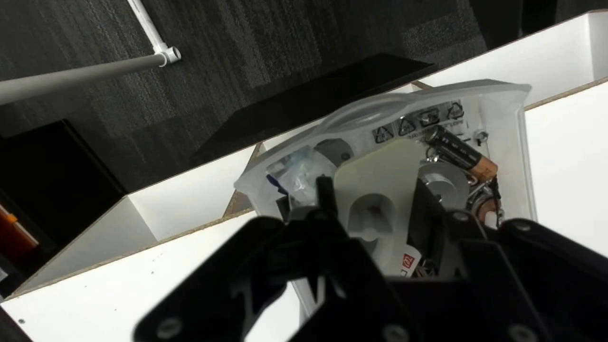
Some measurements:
### What distance is the battery at (463, 154) from the camera at?
A. 8 inches
B. 4 inches
C. 2 inches
A

### Tell me the distance between the camera and the point at (522, 303).
A. 11 inches
B. 6 inches
C. 3 inches
D. 2 inches
C

### Is the point at (575, 136) at less than 6.2 inches from the camera?
A. No
B. Yes
A

